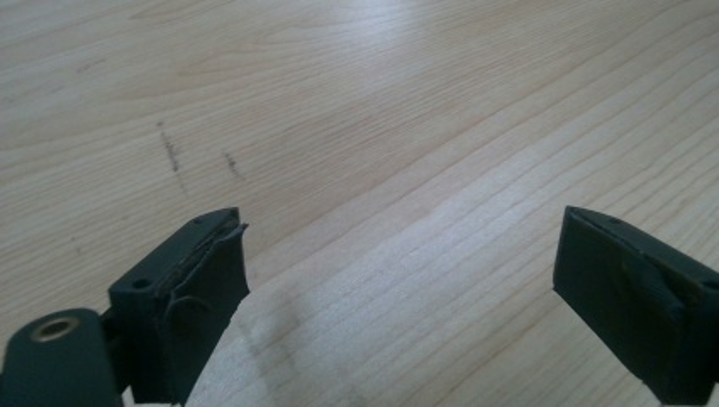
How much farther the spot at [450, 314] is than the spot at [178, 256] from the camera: 0.05m.
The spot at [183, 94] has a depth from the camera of 0.17m.
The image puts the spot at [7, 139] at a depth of 0.16m.
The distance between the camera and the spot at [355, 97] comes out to 0.17m.
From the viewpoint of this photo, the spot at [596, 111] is 0.17m away.
